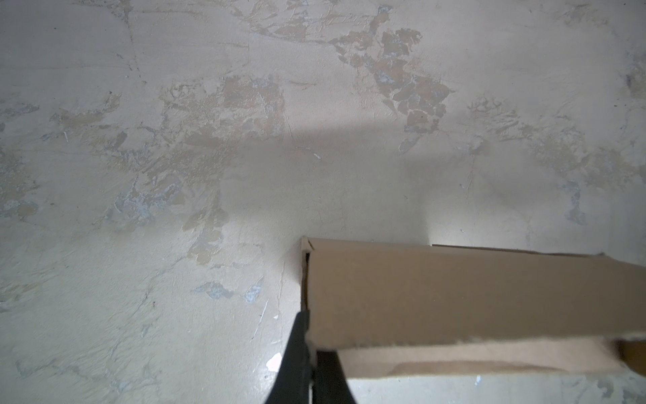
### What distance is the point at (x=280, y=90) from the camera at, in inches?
Its depth is about 11.1 inches.

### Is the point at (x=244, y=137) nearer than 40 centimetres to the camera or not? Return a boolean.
true

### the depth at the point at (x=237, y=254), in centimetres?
Close to 24.7 centimetres.

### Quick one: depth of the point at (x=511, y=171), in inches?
I'd say 11.8 inches.

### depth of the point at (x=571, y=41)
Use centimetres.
It's roughly 35.0 centimetres from the lens.

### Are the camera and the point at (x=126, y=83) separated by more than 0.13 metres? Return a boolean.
true

